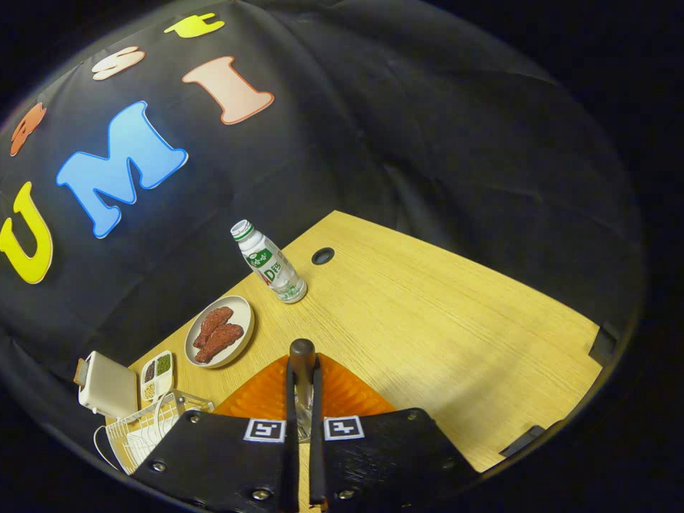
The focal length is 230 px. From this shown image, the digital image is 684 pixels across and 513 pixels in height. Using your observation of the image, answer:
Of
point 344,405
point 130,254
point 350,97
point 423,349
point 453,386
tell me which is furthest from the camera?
point 350,97

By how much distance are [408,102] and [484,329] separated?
0.630m

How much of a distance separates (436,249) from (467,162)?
0.342 metres

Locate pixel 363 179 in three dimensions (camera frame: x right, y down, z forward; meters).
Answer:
(0.078, -0.300, 0.756)

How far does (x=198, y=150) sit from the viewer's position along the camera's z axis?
457mm

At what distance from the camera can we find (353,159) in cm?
70.7

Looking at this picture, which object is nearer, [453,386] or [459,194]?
[453,386]

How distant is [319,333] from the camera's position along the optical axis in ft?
1.148

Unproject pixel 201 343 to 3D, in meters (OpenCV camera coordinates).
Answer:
(-0.293, 0.212, 0.399)

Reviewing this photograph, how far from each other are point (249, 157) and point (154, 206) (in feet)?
0.964

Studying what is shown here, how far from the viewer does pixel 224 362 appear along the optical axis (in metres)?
0.342

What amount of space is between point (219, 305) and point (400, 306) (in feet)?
1.351

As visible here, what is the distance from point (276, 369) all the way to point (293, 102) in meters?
0.729

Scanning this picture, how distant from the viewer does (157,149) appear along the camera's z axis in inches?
15.44

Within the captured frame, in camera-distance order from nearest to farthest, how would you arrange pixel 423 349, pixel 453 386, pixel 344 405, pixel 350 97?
pixel 344 405 → pixel 453 386 → pixel 423 349 → pixel 350 97

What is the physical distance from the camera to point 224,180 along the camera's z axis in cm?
52.6

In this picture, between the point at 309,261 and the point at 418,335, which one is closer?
the point at 418,335

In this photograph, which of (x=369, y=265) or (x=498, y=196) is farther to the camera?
(x=498, y=196)

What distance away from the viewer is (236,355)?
354 millimetres

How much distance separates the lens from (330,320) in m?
0.364

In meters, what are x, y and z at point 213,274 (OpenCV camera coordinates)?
(-0.362, 0.057, 0.589)

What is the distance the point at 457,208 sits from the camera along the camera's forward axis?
61.2 centimetres

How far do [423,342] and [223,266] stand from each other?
557mm
